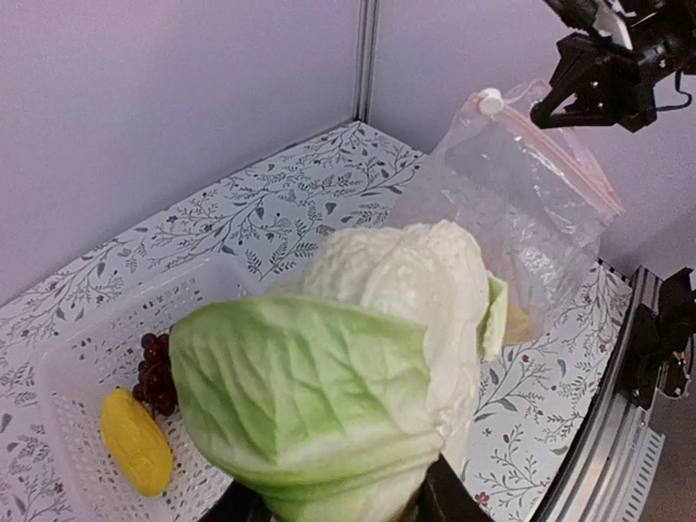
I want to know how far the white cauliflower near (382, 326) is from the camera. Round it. The camera is 7 centimetres from the white cauliflower near (382, 326).
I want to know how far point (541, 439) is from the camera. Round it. The camera is 36 centimetres from point (541, 439).
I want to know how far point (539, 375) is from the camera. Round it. The camera is 42 centimetres from point (539, 375).
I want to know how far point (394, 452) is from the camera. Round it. The camera is 6 centimetres from point (394, 452).
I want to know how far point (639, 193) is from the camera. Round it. The camera is 52 centimetres from point (639, 193).
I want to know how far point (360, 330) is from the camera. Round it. The camera is 7 centimetres from point (360, 330).
